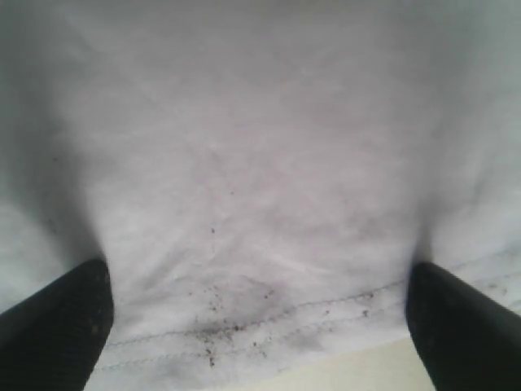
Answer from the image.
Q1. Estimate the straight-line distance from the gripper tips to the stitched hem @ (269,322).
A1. 1.1 cm.

